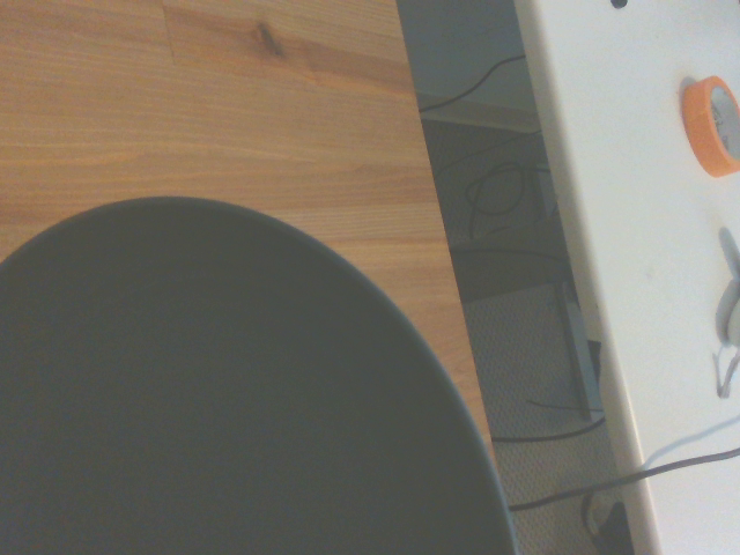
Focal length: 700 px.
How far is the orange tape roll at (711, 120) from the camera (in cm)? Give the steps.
True size ≈ 10.4 cm
Opposite edges: (710, 76), (710, 175)
Apparent size = 175 − 76 = 99 px
Distance = focal length × true size ÷ apparent size = 700 × 10.4 ÷ 99 = 73.5 cm
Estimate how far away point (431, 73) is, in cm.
155.2
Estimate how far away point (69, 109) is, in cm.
31.6
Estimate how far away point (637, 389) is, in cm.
56.0
